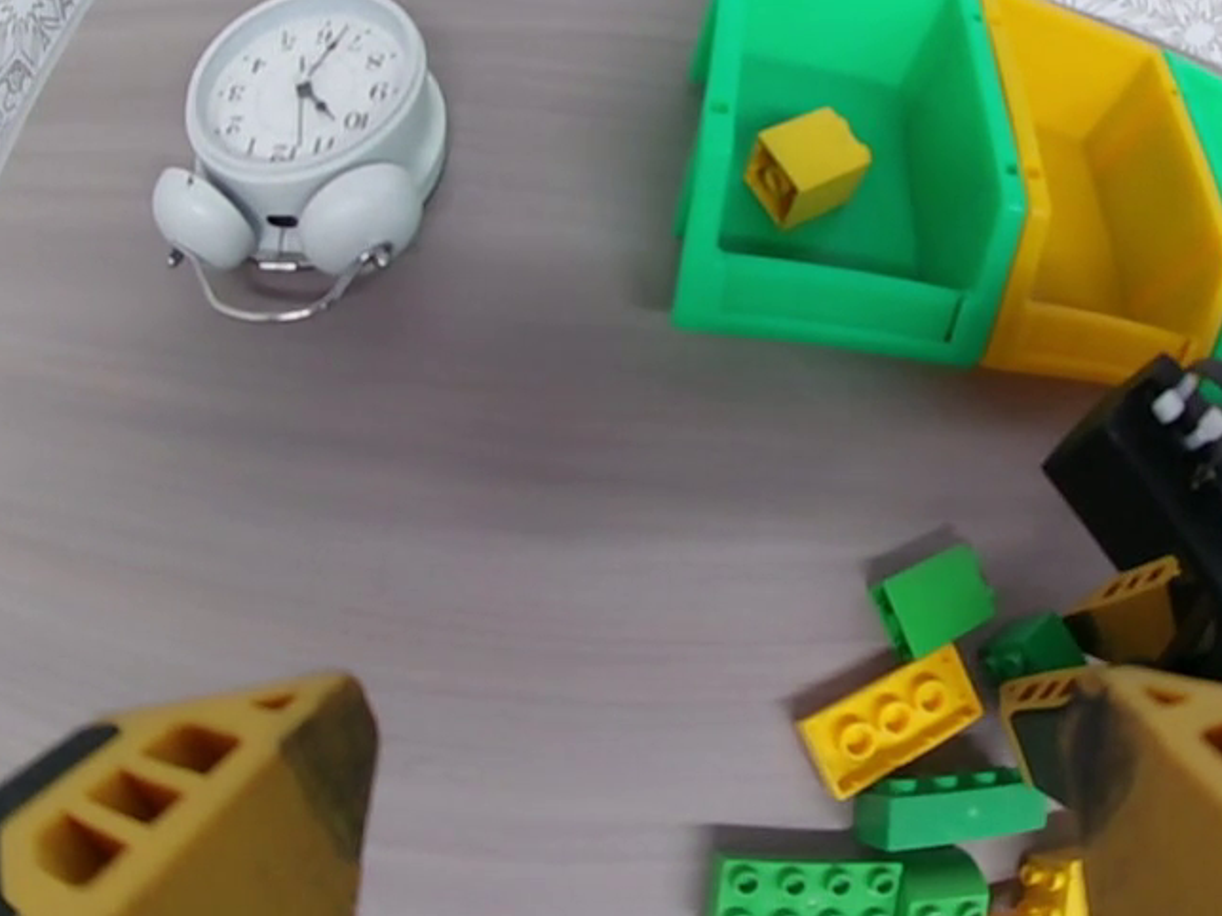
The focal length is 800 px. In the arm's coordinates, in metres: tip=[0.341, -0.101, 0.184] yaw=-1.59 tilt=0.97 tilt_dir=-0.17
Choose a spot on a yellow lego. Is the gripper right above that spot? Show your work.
Yellow lego: at (806, 166)
Spot straight below the gripper: (593, 726)
Gap right in the image: about 0.070 m
Gap up in the image: about 0.208 m
Image right, in the arm's axes = (cos(yaw), sin(yaw)) = (cos(-1.59), sin(-1.59)) = (-0.019, -1.000)
Image up, in the arm's axes = (-sin(yaw), cos(yaw)) = (1.000, -0.019)
Move = gap right * image right + gap up * image up = 0.070 * (-0.019, -1.000) + 0.208 * (1.000, -0.019) = (0.207, -0.074) m
New position = tip + move = (0.341, -0.101) + (0.207, -0.074) = (0.548, -0.175) m
Length of the move = sqrt(0.207^2 + (-0.074)^2) = 0.220 m
Lined up (within 0.02 m)? 0.220 >= 0.02, so no
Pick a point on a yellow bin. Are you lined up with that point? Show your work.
Yellow bin: at (1105, 213)
Spot straight below the gripper: (593, 726)
Gap right in the image: about 0.255 m
Gap up in the image: about 0.242 m
Image right, in the arm's axes = (cos(yaw), sin(yaw)) = (cos(-1.59), sin(-1.59)) = (-0.019, -1.000)
Image up, in the arm's axes = (-sin(yaw), cos(yaw)) = (1.000, -0.019)
Move = gap right * image right + gap up * image up = 0.255 * (-0.019, -1.000) + 0.242 * (1.000, -0.019) = (0.237, -0.260) m
New position = tip + move = (0.341, -0.101) + (0.237, -0.260) = (0.578, -0.361) m
Length of the move = sqrt(0.237^2 + (-0.260)^2) = 0.352 m
Lined up (within 0.02 m)? 0.352 >= 0.02, so no
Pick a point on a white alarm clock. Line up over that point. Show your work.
White alarm clock: at (306, 118)
Spot straight below the gripper: (593, 726)
Gap right in the image: about -0.128 m
Gap up in the image: about 0.200 m
Image right, in the arm's axes = (cos(yaw), sin(yaw)) = (cos(-1.59), sin(-1.59)) = (-0.019, -1.000)
Image up, in the arm's axes = (-sin(yaw), cos(yaw)) = (1.000, -0.019)
Move = gap right * image right + gap up * image up = -0.128 * (-0.019, -1.000) + 0.200 * (1.000, -0.019) = (0.202, 0.124) m
New position = tip + move = (0.341, -0.101) + (0.202, 0.124) = (0.543, 0.023) m
Length of the move = sqrt(0.202^2 + 0.124^2) = 0.237 m
Lined up before moving (within 0.02 m)? 0.237 >= 0.02, so no
